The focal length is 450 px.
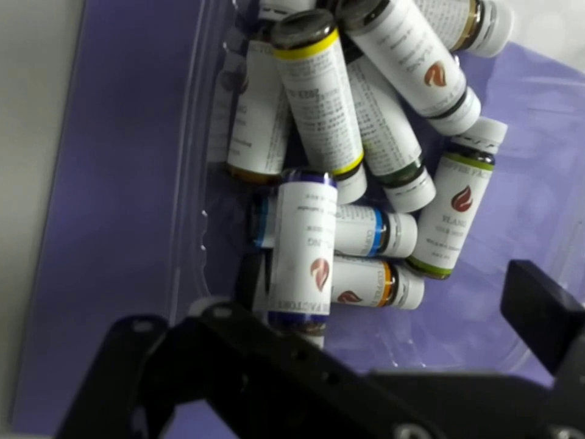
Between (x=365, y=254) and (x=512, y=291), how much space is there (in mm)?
69

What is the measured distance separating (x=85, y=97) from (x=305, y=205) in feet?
0.343

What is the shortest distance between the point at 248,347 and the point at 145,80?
0.138m

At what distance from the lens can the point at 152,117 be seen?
7.72 inches

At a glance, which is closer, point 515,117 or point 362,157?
point 362,157

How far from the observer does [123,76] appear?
18.9 cm

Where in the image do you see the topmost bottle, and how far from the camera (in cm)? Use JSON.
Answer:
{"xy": [303, 244], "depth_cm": 16.8}

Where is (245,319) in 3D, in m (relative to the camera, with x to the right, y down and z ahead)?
(-0.012, 0.025, 0.113)

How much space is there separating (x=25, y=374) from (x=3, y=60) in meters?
0.149

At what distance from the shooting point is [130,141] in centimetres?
19.8

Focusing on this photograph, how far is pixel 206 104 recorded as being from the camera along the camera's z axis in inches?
7.76

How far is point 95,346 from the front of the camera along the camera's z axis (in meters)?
0.226

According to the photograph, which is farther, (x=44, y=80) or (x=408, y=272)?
(x=408, y=272)

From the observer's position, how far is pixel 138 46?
0.613 ft

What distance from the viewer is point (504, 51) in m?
0.208

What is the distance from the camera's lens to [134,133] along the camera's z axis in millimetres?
197

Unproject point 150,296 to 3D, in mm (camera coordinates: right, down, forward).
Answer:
(-70, 38, 222)

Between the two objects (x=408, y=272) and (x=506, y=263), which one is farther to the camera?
(x=506, y=263)
